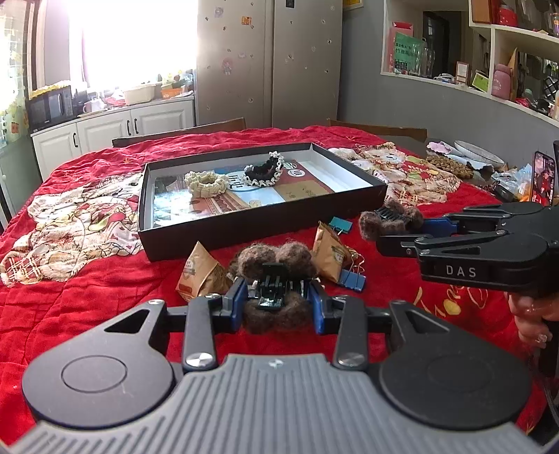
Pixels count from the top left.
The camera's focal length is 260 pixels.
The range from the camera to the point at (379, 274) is 0.24 m.
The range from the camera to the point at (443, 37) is 1.83 m.
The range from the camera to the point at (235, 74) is 1.30 m.
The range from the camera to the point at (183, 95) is 1.63 m.
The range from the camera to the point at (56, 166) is 1.43 m.
